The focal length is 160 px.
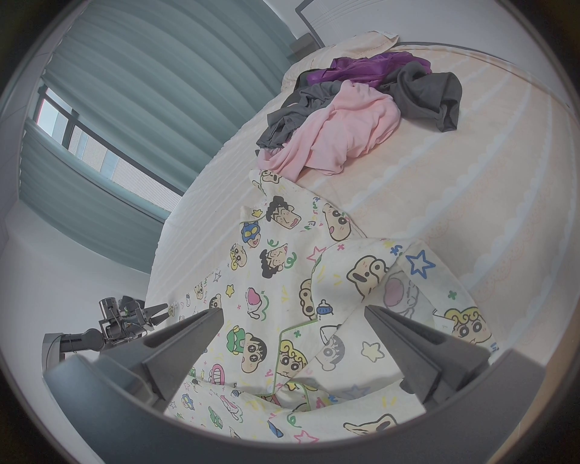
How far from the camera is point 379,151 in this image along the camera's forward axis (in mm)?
208

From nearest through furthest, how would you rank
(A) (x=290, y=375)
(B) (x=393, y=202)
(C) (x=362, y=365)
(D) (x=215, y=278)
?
(C) (x=362, y=365) → (A) (x=290, y=375) → (B) (x=393, y=202) → (D) (x=215, y=278)

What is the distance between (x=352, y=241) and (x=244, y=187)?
0.34 metres

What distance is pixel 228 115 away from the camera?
3.681 ft

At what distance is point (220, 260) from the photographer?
1.079 ft

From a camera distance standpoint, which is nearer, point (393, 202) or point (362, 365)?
point (362, 365)

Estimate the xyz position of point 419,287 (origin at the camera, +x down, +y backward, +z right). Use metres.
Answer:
(0.052, -0.115, 0.122)

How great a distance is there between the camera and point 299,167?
271 millimetres

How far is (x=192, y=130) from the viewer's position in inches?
42.90

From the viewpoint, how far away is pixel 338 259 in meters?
0.16

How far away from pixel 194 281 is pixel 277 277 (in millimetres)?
285

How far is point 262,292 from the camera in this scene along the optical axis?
0.22 m

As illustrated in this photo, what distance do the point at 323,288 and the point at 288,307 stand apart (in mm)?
51

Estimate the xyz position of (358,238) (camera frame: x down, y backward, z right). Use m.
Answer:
(0.007, -0.164, 0.076)

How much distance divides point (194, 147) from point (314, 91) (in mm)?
1401

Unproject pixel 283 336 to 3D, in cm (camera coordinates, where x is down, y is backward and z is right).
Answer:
(12.1, -15.9, -0.7)

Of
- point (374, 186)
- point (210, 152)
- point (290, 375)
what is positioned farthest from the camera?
point (210, 152)

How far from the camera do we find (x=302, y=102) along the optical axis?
289 millimetres

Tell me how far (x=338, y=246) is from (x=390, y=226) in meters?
0.07

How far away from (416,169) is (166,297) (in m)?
0.78

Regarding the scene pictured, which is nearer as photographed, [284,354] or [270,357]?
[284,354]

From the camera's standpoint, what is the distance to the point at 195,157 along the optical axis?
125.6 centimetres

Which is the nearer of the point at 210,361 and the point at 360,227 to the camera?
the point at 360,227
